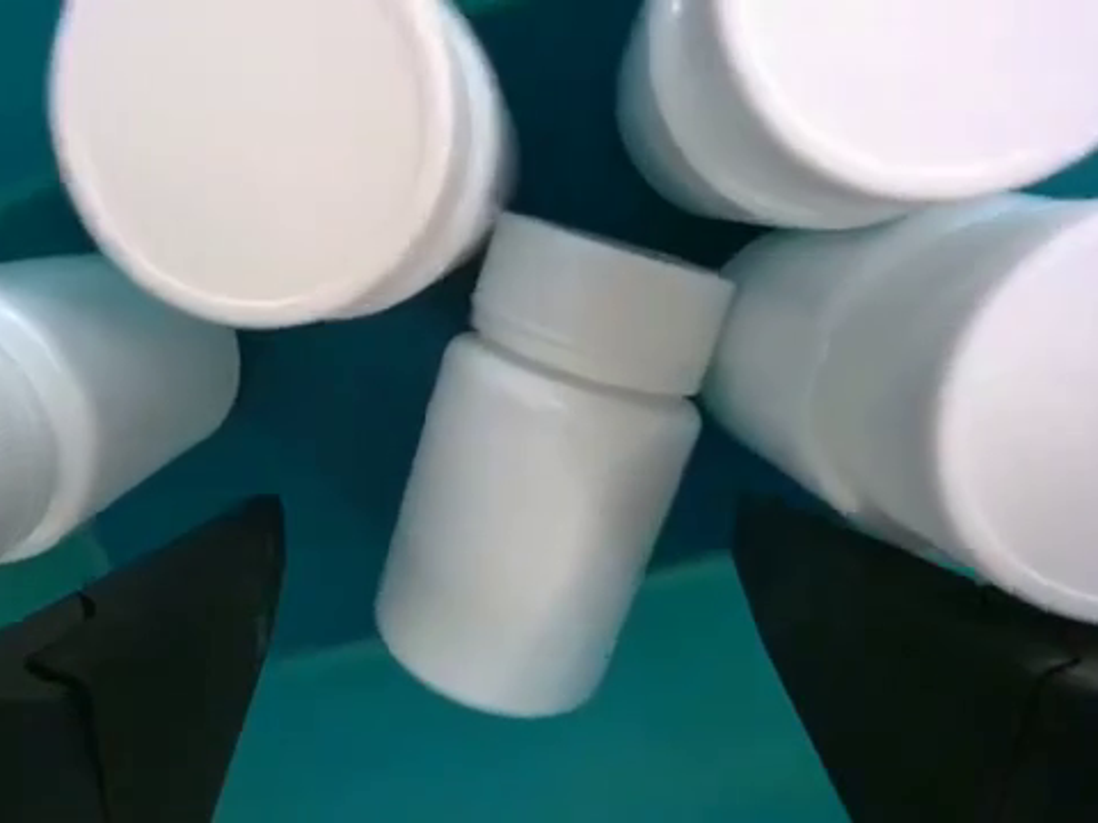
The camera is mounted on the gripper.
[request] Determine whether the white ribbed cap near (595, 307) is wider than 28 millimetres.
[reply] no
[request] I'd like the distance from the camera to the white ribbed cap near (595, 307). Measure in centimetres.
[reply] Roughly 8.7 centimetres.
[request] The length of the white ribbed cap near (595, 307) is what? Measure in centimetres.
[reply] Around 3.0 centimetres long.
